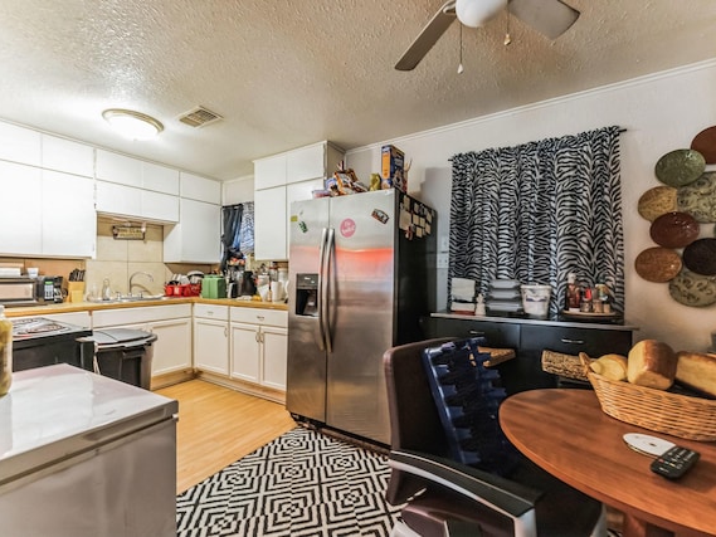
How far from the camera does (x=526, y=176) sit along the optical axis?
238 cm

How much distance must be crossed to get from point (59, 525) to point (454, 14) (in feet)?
6.00

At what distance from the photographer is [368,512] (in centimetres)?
167

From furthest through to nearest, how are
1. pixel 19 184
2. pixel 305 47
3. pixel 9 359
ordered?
pixel 19 184
pixel 305 47
pixel 9 359

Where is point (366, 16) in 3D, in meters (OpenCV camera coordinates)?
(0.04, -1.21, 1.61)

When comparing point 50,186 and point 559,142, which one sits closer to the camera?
point 559,142

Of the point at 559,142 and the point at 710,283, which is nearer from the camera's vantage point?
the point at 710,283

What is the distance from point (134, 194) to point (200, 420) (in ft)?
7.72

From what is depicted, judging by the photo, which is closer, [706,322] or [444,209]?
[706,322]

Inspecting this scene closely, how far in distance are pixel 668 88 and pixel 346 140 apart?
88.0 inches

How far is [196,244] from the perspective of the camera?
157 inches

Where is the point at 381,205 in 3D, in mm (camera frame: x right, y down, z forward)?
(161, -426, 2261)

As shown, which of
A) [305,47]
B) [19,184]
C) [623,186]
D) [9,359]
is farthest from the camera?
[19,184]

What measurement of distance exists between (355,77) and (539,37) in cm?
102

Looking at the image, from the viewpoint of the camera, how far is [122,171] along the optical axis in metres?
3.31

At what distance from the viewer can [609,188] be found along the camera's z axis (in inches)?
83.2

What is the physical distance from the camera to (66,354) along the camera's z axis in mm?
1607

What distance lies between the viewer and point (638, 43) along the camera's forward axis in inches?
69.8

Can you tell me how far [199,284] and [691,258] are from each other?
173 inches

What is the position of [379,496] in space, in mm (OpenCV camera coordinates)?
(115, 1227, 1798)

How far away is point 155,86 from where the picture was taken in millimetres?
2167

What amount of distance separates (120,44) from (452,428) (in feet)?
8.02

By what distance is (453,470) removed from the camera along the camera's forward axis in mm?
867
